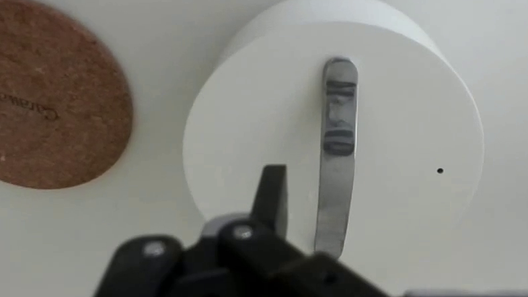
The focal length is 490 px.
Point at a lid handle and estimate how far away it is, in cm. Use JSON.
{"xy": [337, 165], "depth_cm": 30.1}
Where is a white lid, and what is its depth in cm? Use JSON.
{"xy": [403, 114], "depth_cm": 31.9}
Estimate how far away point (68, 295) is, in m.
0.554
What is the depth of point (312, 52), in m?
0.297
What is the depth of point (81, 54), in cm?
41.3
